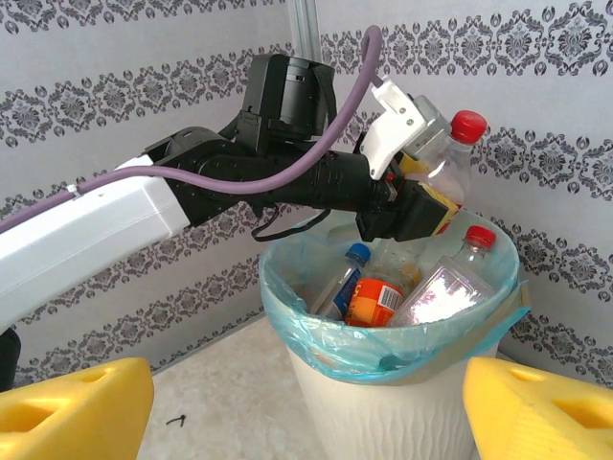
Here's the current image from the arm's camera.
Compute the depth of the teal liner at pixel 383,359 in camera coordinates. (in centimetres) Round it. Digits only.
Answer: 32
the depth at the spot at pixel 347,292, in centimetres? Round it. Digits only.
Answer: 46
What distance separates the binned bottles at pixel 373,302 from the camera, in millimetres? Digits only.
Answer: 431
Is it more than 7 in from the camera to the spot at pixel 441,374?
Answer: Yes
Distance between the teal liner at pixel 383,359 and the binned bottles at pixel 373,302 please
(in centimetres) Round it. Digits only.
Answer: 11
